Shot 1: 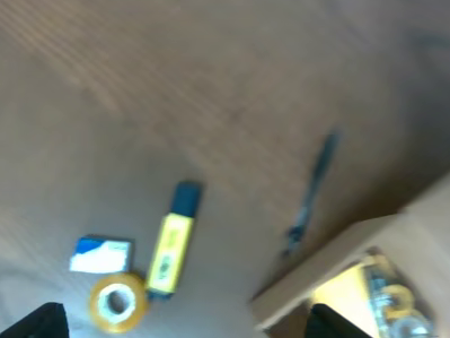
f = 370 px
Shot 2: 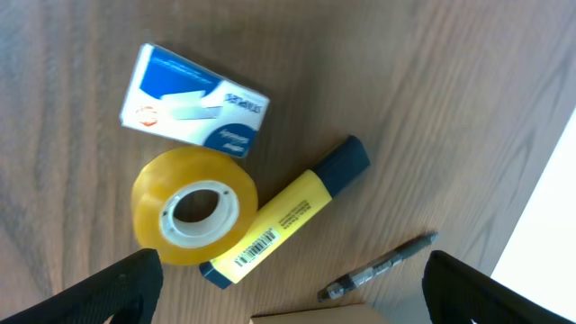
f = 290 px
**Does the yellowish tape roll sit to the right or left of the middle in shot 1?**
left

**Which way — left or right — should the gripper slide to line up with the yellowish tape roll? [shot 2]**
left

